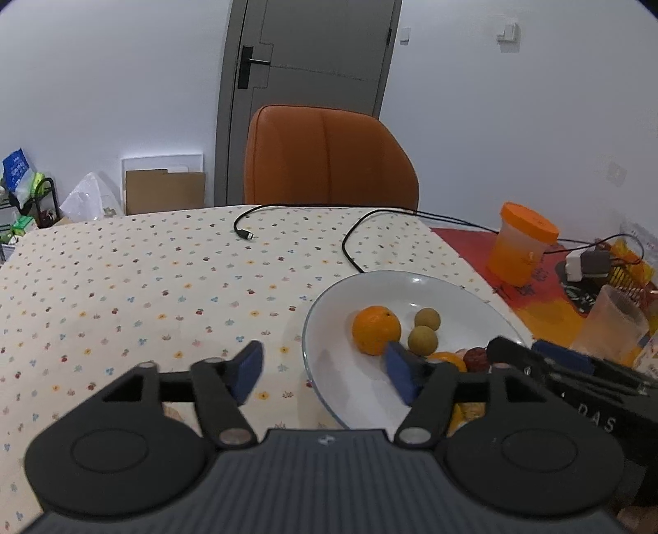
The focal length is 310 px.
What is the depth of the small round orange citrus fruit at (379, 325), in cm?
25.2
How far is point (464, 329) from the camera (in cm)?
28.0
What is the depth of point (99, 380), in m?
0.18
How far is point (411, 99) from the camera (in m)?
1.27
